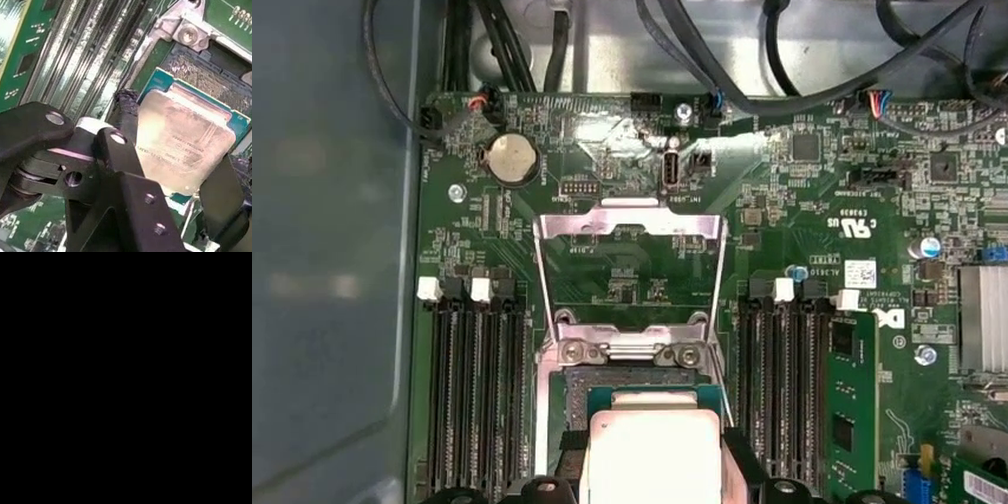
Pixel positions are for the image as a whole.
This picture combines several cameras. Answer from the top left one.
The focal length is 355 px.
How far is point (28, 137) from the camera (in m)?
0.09
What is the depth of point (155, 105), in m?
0.14
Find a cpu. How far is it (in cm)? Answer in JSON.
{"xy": [188, 130], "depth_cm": 14.3}
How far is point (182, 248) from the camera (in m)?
0.08
